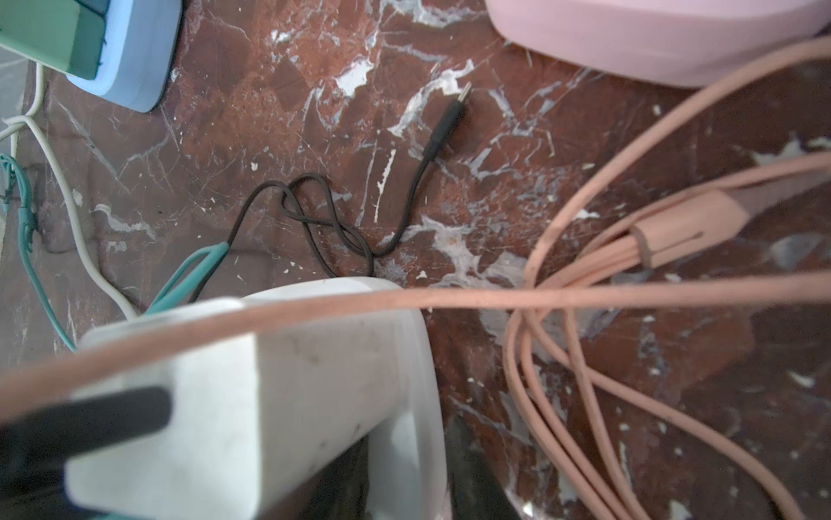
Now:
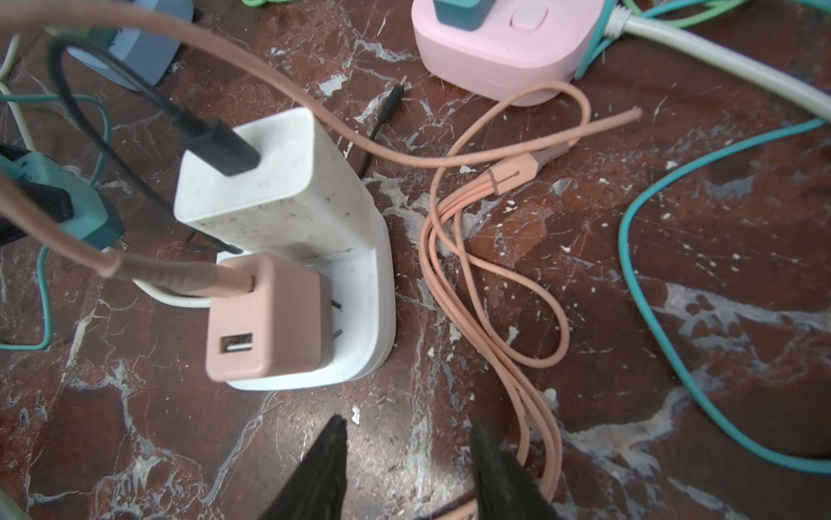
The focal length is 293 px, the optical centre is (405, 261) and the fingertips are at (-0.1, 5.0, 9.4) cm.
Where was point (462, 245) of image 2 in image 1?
[580, 359]
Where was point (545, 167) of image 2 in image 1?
[760, 216]
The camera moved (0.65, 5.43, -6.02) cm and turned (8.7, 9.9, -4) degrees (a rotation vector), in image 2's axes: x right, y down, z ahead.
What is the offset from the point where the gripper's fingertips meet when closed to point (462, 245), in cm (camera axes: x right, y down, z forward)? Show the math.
Same point in image 1: (580, 359)
Lens distortion: small
Corrected for the turn = (580, 359) rotated by (-8.7, -9.9, 4) degrees = (517, 411)
Parallax in y = 411 - 245 = 166 px
Pixels from centre = 411 - 261 = 150 px
Depth = (focal length × move down - pixels from centre × move ahead) / parallax = (293 × 5.43 - 150 × (-6.02)) / 166 = (1590.99 - (-903)) / 166 = 2493.99 / 166 = 15.0 cm
Right of the camera = (x - centre x) × depth / focal length = (462 - 405) × 15.0 / 293 = 2.9 cm
Down from the camera = (y - centre y) × depth / focal length = (245 - 261) × 15.0 / 293 = -0.8 cm
Offset = (right, down, depth) - fingertips = (2.9, -0.8, 15.0) - (-0.1, 5.0, 9.4) = (3.0, -5.8, 5.6) cm
Is that point where the fingertips would close? no
